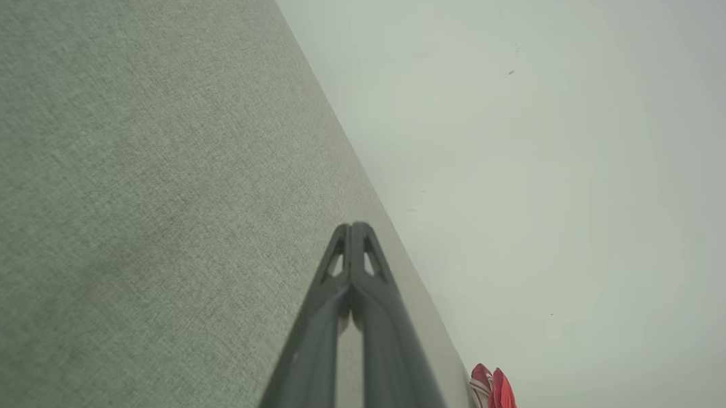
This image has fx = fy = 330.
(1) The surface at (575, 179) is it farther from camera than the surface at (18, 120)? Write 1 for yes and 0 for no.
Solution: 1
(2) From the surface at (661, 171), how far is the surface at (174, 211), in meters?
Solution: The distance is about 0.799 m.
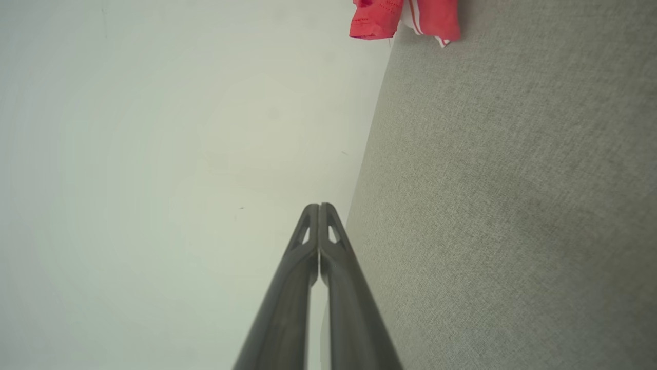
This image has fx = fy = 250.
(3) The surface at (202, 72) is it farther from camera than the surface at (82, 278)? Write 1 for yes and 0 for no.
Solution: 0
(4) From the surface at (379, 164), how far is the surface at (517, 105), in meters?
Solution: The distance is about 0.217 m.
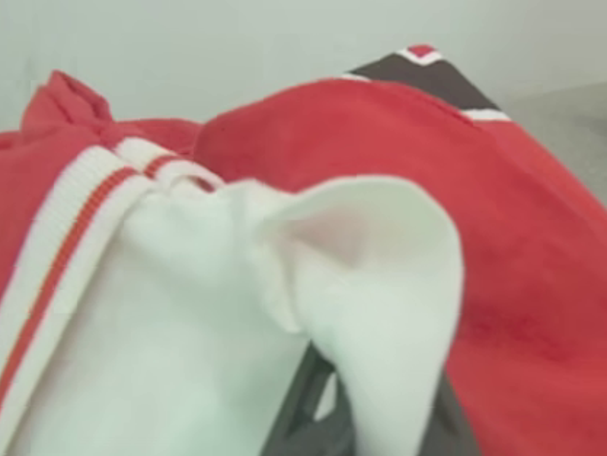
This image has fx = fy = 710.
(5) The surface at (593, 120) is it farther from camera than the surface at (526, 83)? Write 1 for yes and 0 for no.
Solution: 0
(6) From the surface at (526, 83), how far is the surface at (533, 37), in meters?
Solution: The distance is about 0.046 m.
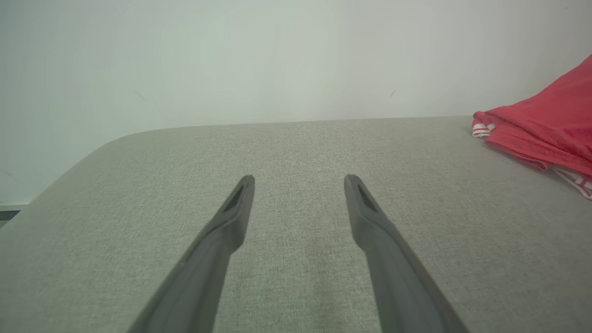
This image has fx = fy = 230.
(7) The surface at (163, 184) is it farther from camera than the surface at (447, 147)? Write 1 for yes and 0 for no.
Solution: 0
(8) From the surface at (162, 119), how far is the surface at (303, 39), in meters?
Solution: The distance is about 0.377 m.
